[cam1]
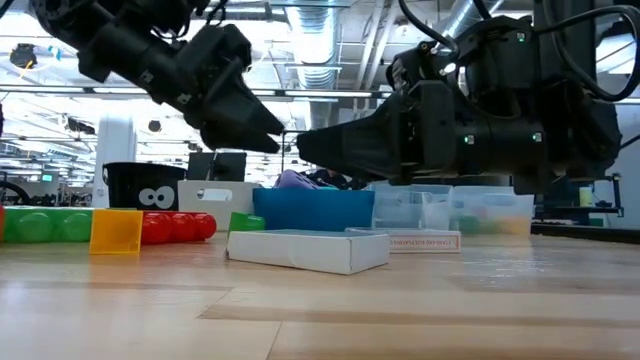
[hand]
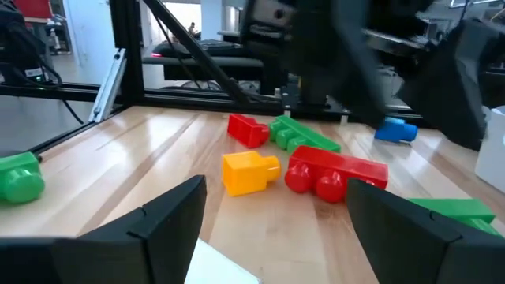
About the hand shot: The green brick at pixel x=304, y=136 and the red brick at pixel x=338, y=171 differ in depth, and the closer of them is the red brick.
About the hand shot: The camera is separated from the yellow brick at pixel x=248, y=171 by 10 inches.
